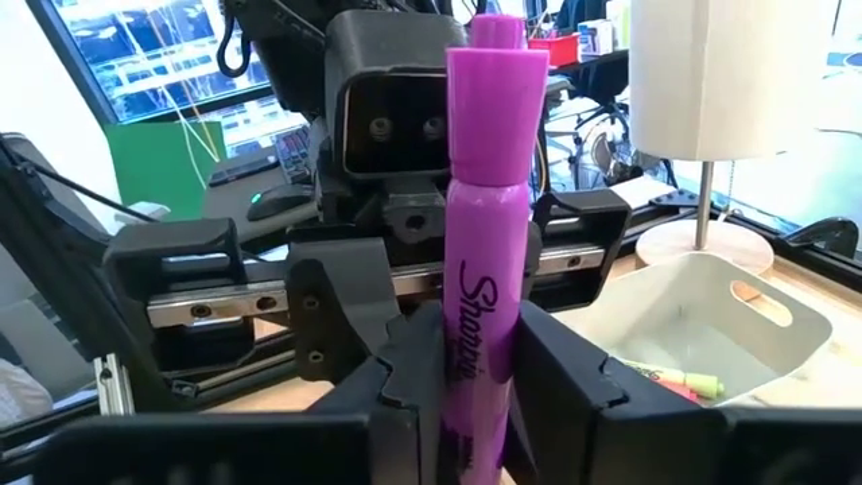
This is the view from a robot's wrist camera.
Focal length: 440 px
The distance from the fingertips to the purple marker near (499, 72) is 6 centimeters.
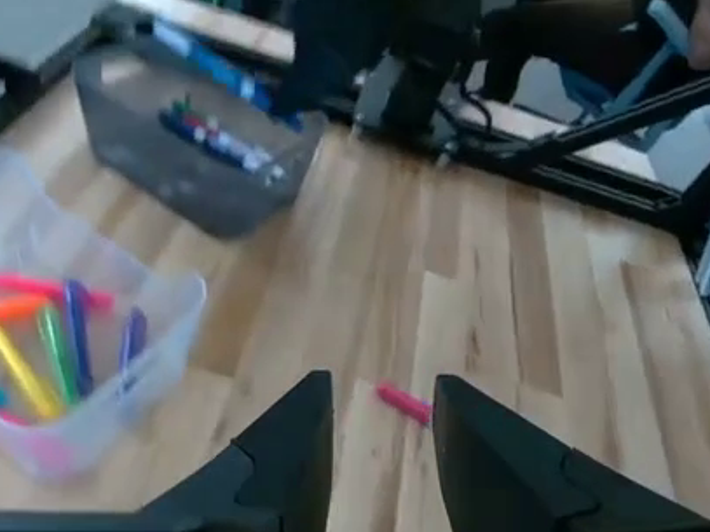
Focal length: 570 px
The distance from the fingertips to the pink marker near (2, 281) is 39 centimeters.
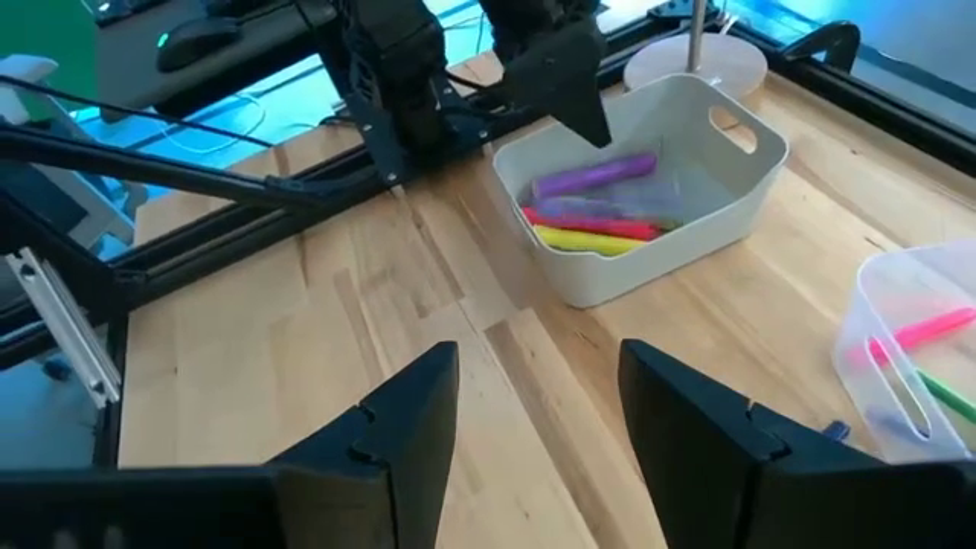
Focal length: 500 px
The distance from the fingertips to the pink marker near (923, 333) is 35 centimeters.
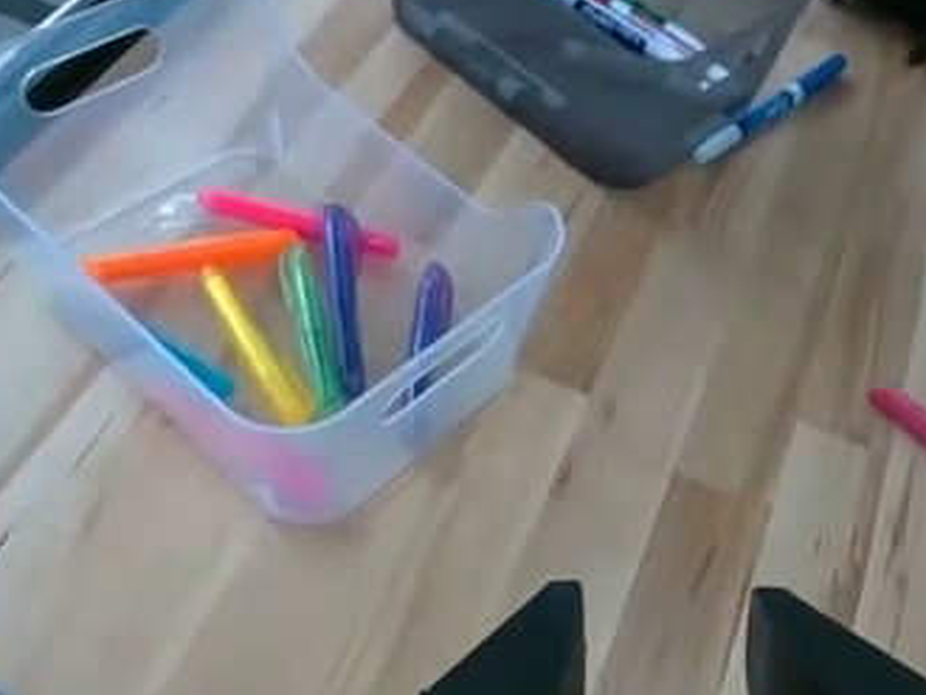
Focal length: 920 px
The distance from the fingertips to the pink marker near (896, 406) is 33 centimeters.
